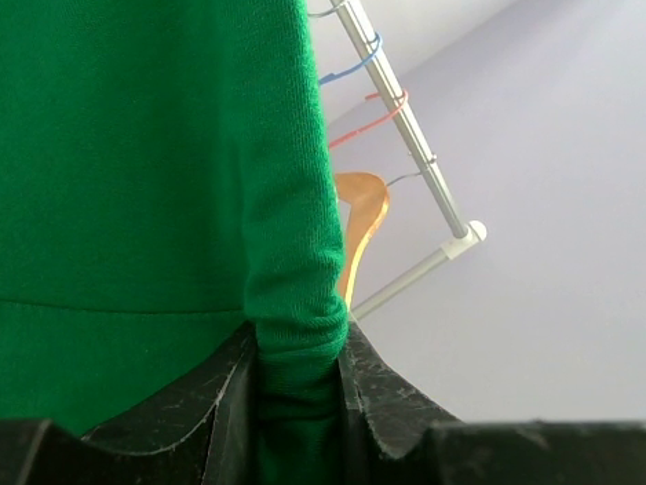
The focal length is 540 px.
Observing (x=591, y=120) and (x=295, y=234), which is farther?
(x=591, y=120)

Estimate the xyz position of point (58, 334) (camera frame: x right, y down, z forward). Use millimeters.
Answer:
(-70, 24, 141)

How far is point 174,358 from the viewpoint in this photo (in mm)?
136

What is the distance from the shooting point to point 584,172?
0.749m

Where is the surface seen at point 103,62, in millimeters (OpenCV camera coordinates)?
(-51, -42, 127)

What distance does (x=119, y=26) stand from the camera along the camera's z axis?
124 millimetres

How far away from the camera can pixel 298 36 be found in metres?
0.105

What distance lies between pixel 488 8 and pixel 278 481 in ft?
3.026

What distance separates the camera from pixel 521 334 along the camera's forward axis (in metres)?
0.705

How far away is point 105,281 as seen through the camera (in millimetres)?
137

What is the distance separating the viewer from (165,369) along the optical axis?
0.136 m

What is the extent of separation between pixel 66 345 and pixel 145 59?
7.6cm

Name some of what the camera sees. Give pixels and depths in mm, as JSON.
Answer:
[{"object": "cloth", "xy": [86, 138], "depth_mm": 131}]

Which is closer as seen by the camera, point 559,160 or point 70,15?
point 70,15

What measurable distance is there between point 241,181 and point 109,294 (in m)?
0.052

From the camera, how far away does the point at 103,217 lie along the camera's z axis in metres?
0.134

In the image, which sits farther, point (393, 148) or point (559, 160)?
point (393, 148)

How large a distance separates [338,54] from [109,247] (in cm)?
72.2
